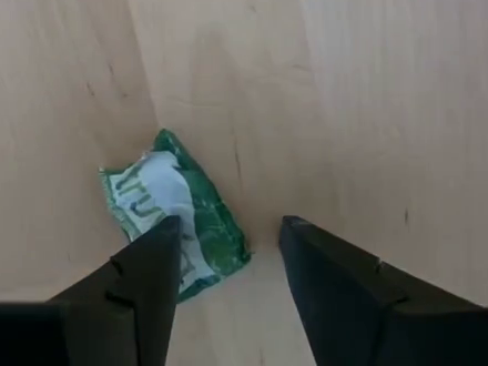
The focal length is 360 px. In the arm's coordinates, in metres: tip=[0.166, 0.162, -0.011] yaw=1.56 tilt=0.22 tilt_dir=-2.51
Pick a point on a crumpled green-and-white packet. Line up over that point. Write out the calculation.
Crumpled green-and-white packet: pixel (189, 202)
Spot straight below the gripper: (231, 229)
Offset right in the image: about -0.012 m
Offset up in the image: about 0.010 m
Image right, in the arm's axes = (cos(yaw), sin(yaw)) = (cos(1.56), sin(1.56)) = (0.011, 1.000)
Image up, in the arm's axes = (-sin(yaw), cos(yaw)) = (-1.000, 0.011)
Move = offset right * image right + offset up * image up = -0.012 * (0.011, 1.000) + 0.010 * (-1.000, 0.011) = (-0.010, -0.012) m
New position = tip + move = (0.166, 0.162) + (-0.010, -0.012) = (0.156, 0.150) m
Length of the move = sqrt((-0.010)^2 + (-0.012)^2) = 0.016 m
Lined up before the move (within 0.02 m)? 0.016 < 0.02, so yes
